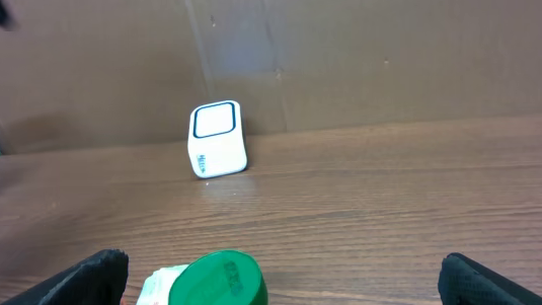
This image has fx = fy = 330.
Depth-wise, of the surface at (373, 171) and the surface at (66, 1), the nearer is the surface at (373, 171).
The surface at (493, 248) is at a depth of 30.7cm.
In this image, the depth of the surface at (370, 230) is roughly 36.4cm.
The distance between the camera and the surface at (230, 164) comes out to 53.8cm.
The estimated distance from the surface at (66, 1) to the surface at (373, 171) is 66.4cm.
